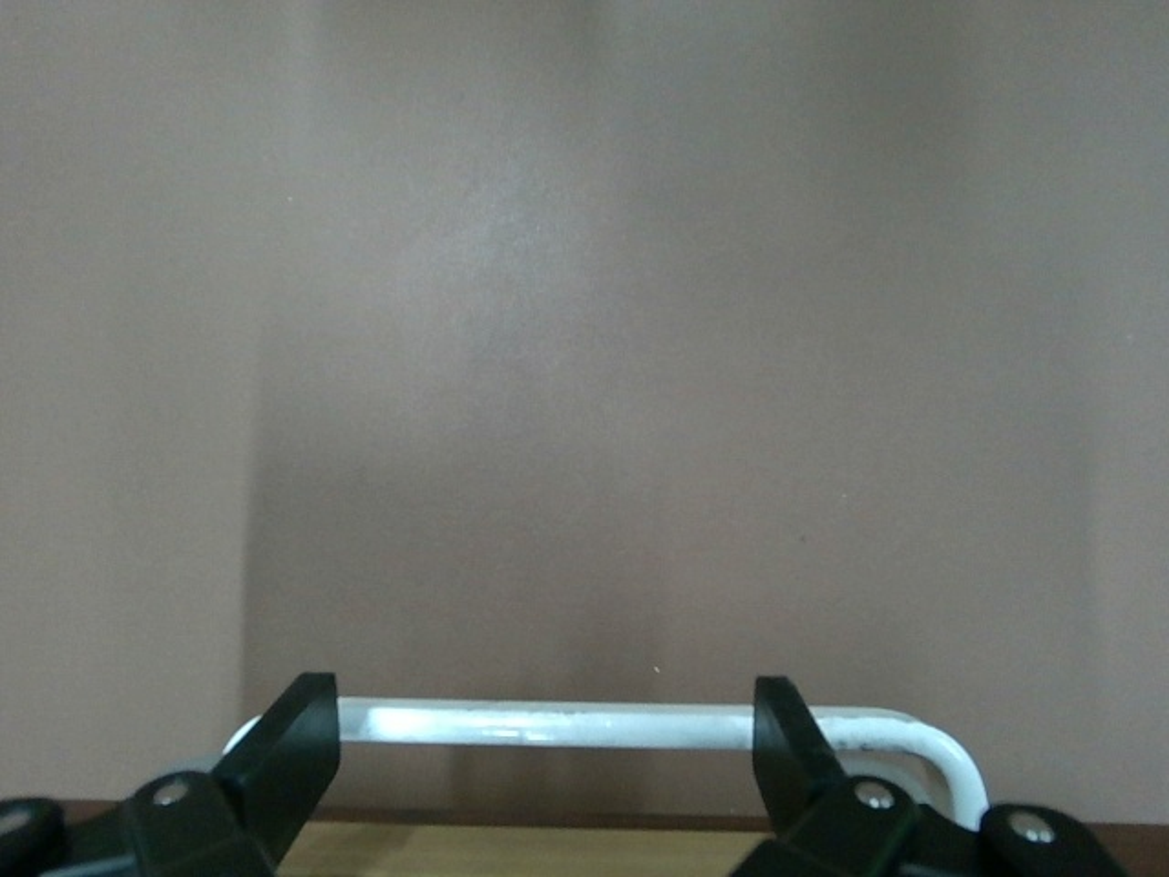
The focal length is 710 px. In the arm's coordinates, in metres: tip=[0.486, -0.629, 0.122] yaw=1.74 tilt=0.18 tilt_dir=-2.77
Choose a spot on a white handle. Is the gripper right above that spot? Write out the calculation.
White handle: pixel (621, 724)
Where the gripper would land: (545, 713)
Offset right in the image ≈ 0.017 m
Offset up in the image ≈ -0.002 m
Image right, in the arm's axes = (cos(yaw), sin(yaw)) = (cos(1.74), sin(1.74)) = (-0.168, 0.986)
Image up, in the arm's axes = (-sin(yaw), cos(yaw)) = (-0.986, -0.168)
Move = offset right · image right + offset up · image up = 0.017 · (-0.168, 0.986) + (-0.002) · (-0.986, -0.168) = (-0.001, 0.017) m
New position = tip + move = (0.486, -0.629) + (-0.001, 0.017) = (0.485, -0.612) m
Distance to move = √((-0.001)² + 0.017²) = 0.017 m
Lined up (within 0.02 m)? 0.017 < 0.02, so yes
